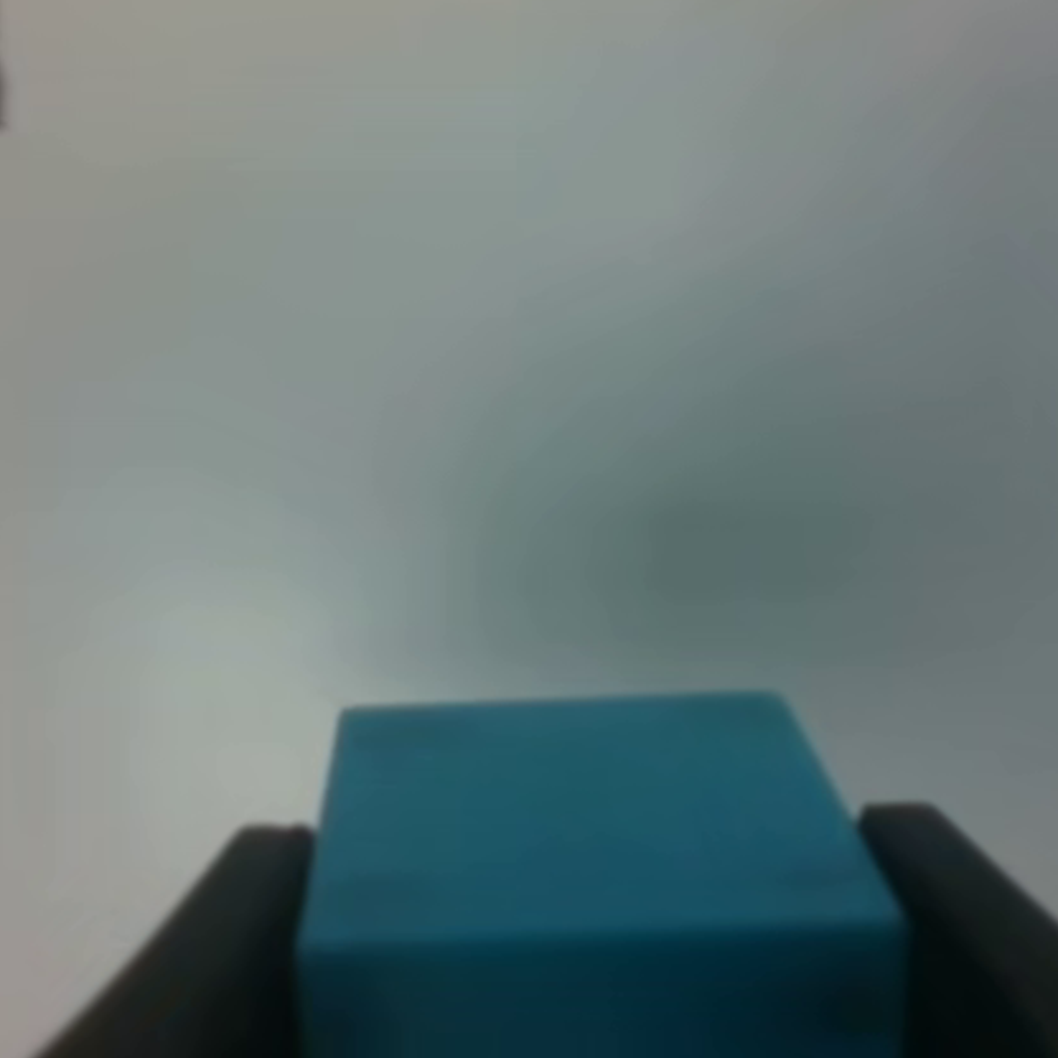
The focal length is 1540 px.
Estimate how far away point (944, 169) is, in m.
0.227
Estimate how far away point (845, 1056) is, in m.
0.105
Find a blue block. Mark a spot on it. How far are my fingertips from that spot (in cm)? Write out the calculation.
Where the fingertips would meet: pixel (553, 891), depth ≈ 12.0 cm
Blue block: pixel (609, 904), depth ≈ 10.5 cm
Ahead = object depth - fingertip depth = 10.5 - 12.0 = -1.5 cm
Right of the fingertips ≈ 0.3 cm
Down from the fingertips ≈ -0.3 cm
Straight-line distance = sqrt(ahead^2 + right^2 + down^2) = sqrt((-1.5)^2 + 0.3^2 + (-0.3)^2) = 1.6 cm
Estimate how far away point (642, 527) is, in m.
0.232
